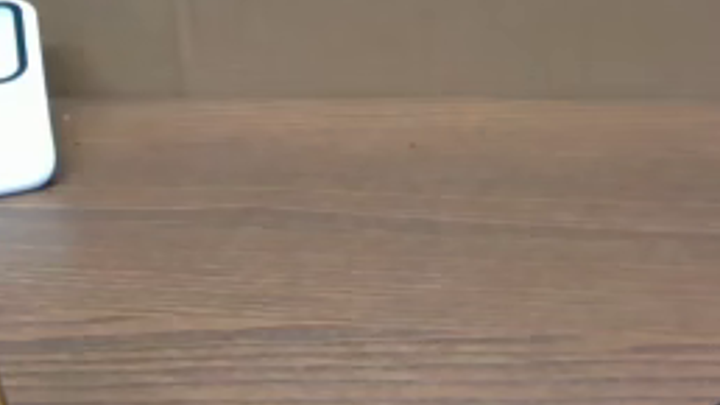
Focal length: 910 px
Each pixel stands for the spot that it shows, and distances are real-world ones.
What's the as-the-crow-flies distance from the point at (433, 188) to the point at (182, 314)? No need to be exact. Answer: roughly 169 millimeters
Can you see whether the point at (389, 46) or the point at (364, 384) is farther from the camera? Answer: That would be the point at (389, 46).
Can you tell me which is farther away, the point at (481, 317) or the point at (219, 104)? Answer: My answer is the point at (219, 104).
